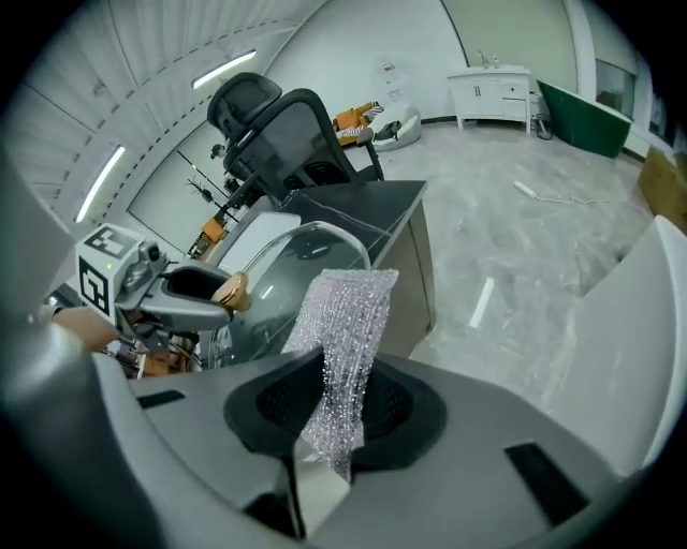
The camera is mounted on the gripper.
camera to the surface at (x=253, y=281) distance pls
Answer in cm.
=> around 28.0 centimeters
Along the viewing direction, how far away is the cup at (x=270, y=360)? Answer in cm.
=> can't see any cup
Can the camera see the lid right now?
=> yes
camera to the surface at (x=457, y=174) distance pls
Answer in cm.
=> around 114.4 centimeters
